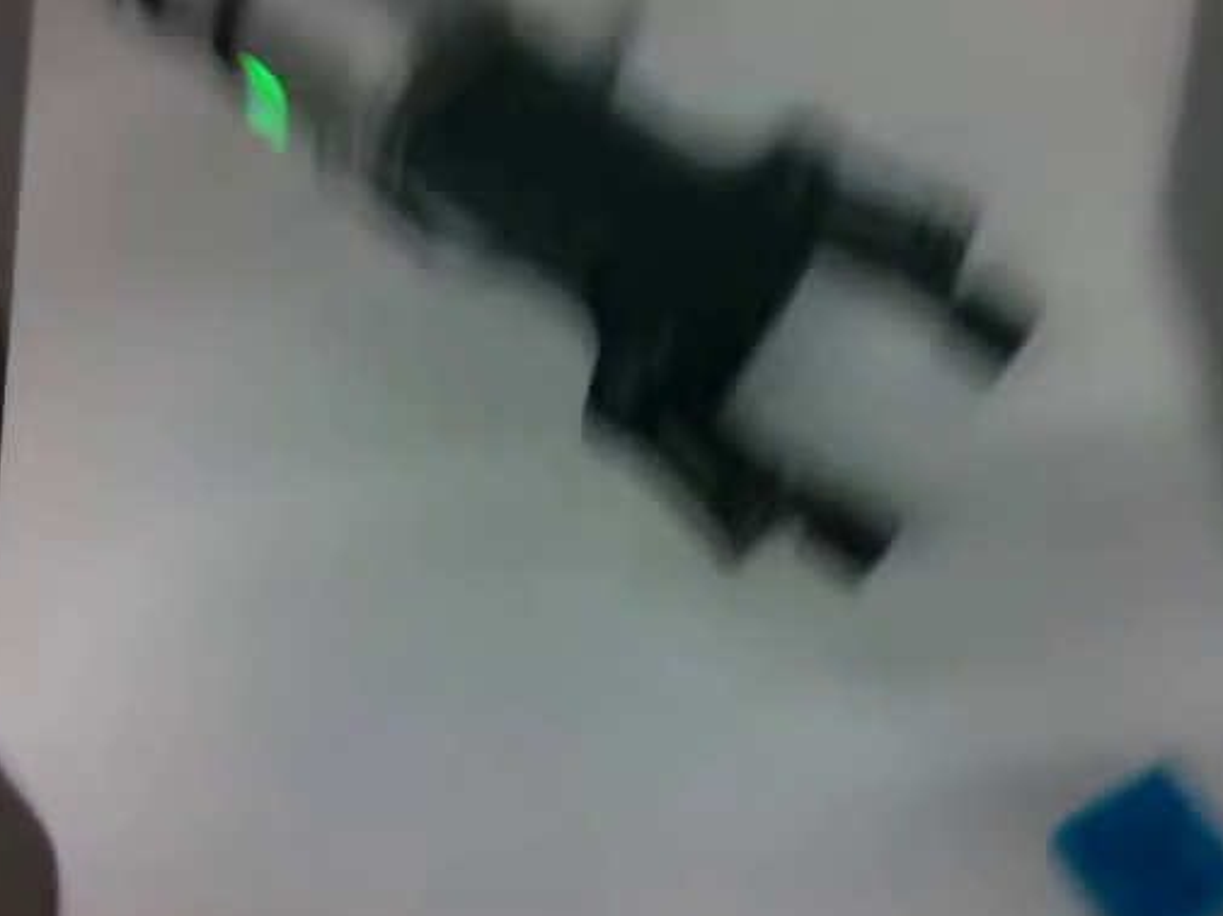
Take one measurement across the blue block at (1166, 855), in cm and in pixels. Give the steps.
Physical span ≈ 3.2 cm
Edges: (1097, 907), (1212, 822)
Span in pixels = √((1212 − 1097)² + (907 − 822)²) = 143 px
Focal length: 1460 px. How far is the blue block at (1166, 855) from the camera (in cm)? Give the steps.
Depth = focal length × physical span ÷ span in pixels = 1460 × 3.2 ÷ 143 = 32.7 cm
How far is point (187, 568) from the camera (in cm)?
41.8
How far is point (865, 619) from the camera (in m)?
0.371
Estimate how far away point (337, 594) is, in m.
0.404
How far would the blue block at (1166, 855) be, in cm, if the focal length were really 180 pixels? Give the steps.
Depth = focal length × physical span ÷ span in pixels = 180 × 3.2 ÷ 143 = 4.0 cm
